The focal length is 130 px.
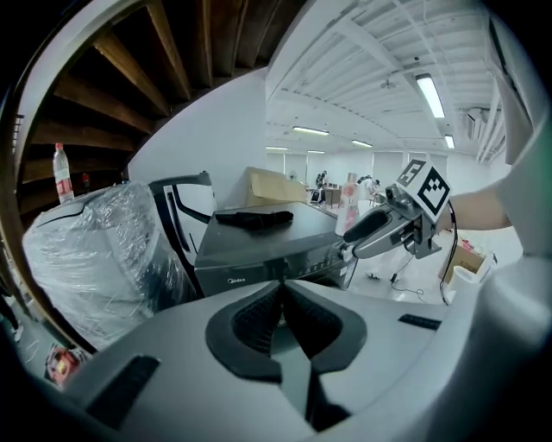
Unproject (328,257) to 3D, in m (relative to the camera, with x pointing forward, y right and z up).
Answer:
(0.399, 0.165, -0.131)

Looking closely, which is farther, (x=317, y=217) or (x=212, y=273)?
(x=317, y=217)

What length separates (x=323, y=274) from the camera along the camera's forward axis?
1.355 ft

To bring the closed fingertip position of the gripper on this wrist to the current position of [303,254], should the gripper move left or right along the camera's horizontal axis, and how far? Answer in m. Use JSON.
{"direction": "right", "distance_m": 0.065}

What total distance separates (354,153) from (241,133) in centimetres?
555.8

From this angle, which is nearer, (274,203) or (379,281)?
(274,203)

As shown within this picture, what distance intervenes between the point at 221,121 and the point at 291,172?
4.596m

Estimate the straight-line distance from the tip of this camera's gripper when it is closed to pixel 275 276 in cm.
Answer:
26.6

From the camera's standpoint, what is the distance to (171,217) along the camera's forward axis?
88.6cm

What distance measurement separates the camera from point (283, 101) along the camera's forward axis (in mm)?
2107

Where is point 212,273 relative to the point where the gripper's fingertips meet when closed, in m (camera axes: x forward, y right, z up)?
(0.188, -0.175, -0.089)

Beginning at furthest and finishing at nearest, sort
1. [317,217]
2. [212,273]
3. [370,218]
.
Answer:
1. [317,217]
2. [212,273]
3. [370,218]

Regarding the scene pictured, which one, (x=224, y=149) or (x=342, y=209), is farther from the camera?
(x=224, y=149)

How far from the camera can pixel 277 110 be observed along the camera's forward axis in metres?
2.563

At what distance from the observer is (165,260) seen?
50.1cm

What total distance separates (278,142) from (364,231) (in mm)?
5396

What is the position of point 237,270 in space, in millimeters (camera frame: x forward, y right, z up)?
(313, -103, -137)

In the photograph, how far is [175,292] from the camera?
495 millimetres

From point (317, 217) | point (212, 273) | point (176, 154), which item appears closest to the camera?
point (212, 273)

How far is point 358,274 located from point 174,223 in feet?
7.099

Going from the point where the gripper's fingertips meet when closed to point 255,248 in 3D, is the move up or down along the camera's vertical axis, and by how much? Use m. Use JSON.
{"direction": "down", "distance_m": 0.038}

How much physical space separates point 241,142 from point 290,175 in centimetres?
430.2

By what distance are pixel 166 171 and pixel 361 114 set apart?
3876mm

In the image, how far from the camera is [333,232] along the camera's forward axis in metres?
0.447

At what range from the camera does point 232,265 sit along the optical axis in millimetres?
307

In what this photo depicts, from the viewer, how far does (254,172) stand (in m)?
1.495

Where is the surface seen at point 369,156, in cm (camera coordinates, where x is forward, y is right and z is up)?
(452.4, 388.5, 258.4)
